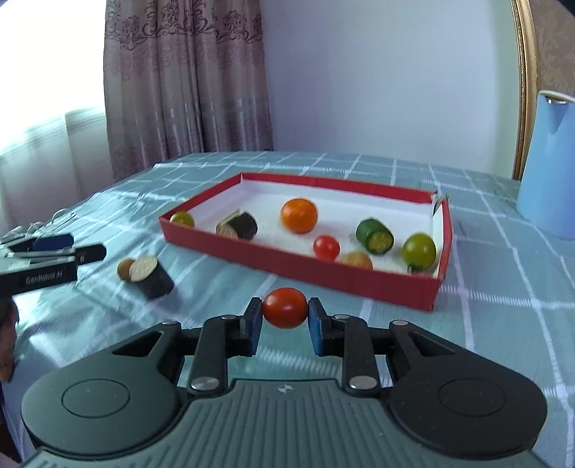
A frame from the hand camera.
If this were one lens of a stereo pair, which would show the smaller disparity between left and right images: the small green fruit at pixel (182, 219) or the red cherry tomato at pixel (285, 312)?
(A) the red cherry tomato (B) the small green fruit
B
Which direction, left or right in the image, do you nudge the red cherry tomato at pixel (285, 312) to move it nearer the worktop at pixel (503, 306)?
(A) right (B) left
A
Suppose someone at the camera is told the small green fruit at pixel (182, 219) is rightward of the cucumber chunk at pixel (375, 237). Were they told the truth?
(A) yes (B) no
B
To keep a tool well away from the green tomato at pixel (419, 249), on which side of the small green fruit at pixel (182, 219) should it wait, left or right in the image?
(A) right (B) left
B
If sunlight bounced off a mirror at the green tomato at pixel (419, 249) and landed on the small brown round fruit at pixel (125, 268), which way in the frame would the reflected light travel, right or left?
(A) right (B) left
B
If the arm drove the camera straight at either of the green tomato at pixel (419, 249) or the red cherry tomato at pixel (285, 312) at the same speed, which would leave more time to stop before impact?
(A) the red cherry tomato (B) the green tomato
B
